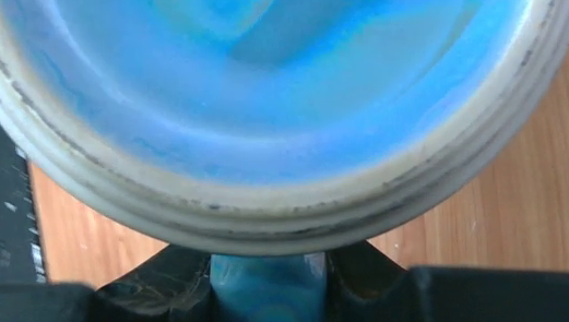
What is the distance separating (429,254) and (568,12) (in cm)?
19.6

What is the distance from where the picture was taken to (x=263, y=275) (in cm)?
8.1

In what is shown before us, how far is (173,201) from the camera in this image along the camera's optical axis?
6.6 centimetres

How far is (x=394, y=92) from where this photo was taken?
0.074 metres

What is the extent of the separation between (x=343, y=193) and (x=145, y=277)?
1.48 inches

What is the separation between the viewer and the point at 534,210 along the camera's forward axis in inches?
9.02

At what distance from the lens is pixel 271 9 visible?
0.258 ft

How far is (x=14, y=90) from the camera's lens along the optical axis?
0.067 meters

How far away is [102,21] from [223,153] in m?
0.031

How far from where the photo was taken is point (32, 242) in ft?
1.129

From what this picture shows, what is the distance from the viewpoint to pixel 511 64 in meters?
0.068

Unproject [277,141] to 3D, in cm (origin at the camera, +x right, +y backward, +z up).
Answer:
(-0.1, -7.2, 0.3)

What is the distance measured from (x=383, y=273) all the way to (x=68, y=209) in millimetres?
304

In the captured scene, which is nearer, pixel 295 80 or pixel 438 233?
pixel 295 80

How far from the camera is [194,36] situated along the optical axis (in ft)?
0.257

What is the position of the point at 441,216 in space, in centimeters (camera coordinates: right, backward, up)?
(8.1, -24.4, -2.9)

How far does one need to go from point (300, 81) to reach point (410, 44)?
0.061ft

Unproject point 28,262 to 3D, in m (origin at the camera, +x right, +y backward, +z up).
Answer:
(-0.192, -0.348, -0.076)

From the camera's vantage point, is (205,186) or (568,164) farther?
(568,164)

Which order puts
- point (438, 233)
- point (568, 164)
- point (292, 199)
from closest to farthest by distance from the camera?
point (292, 199)
point (568, 164)
point (438, 233)

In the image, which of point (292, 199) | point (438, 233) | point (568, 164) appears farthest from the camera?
point (438, 233)
